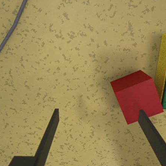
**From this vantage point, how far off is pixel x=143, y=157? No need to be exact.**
0.27 m.

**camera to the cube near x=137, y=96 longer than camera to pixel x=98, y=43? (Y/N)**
N.

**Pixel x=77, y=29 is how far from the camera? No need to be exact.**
0.21 m.

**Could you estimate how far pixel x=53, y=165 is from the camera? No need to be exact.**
0.28 m.

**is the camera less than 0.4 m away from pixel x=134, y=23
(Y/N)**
Y.

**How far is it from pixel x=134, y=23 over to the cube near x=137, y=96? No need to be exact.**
0.10 m.

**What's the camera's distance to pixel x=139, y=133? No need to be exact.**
0.25 m.

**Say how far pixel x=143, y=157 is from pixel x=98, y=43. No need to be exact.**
0.21 m.

